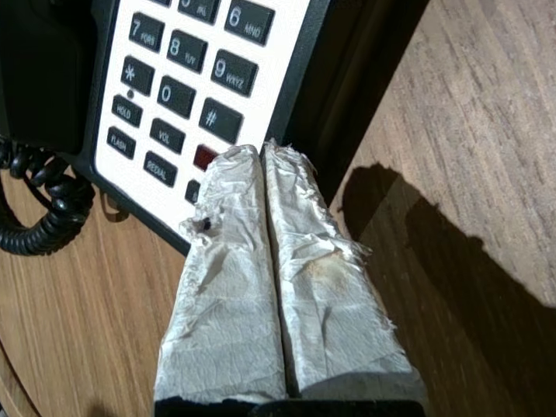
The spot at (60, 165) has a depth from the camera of 8.2 in.
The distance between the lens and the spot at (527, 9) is 5.6 in.
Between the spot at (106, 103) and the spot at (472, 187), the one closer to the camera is the spot at (472, 187).
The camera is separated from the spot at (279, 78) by 5.4 in.
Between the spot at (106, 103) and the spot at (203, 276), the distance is 4.8 in.
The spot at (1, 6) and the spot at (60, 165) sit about 2.9 in from each other.
